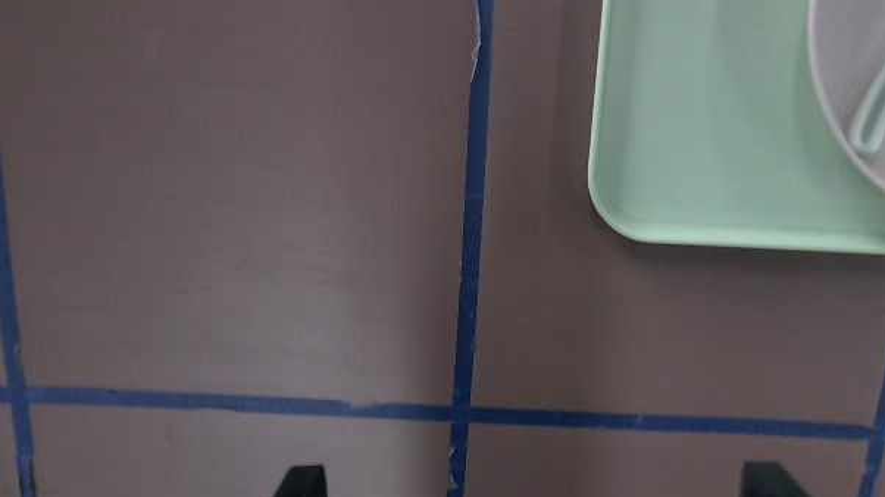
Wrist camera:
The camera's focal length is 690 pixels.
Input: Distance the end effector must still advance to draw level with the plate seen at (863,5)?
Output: 8 in.
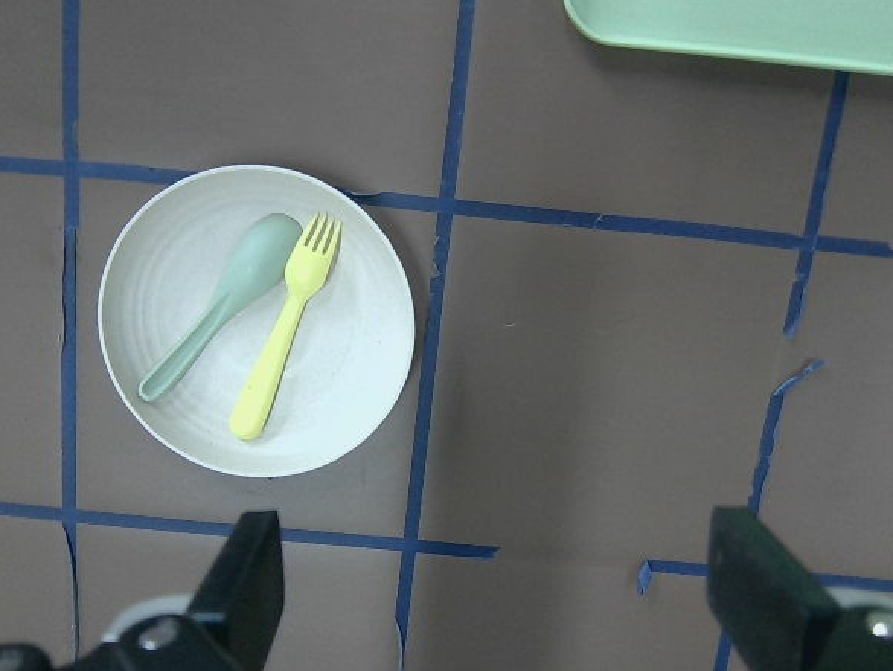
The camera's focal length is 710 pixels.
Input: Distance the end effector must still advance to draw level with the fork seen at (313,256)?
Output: 12 in.
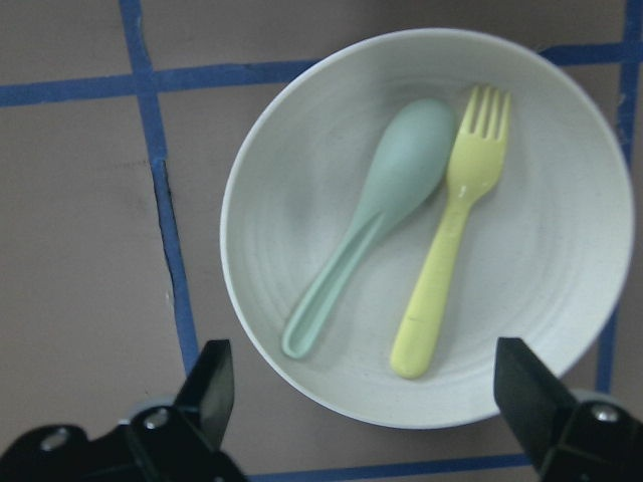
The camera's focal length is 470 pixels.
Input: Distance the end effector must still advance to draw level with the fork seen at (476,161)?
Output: 3 in.
